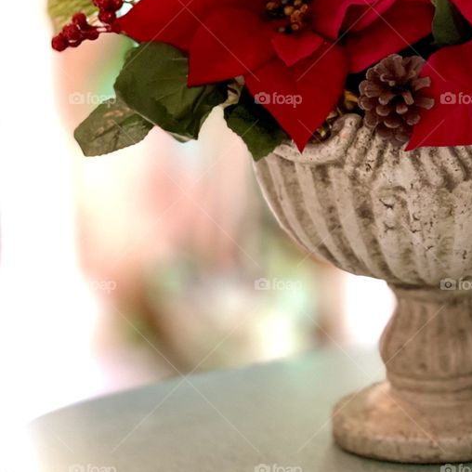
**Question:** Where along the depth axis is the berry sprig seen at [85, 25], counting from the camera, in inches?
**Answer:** I'd say 42.9 inches.

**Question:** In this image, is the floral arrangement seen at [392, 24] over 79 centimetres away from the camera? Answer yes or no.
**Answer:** yes

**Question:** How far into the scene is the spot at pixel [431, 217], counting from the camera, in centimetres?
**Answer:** 108.5 centimetres.

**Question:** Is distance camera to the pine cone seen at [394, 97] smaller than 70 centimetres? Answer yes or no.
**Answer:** no

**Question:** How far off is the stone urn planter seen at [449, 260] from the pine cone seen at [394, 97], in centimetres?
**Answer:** Roughly 13.2 centimetres.

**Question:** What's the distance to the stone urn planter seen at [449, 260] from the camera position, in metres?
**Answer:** It's 1.117 metres away.

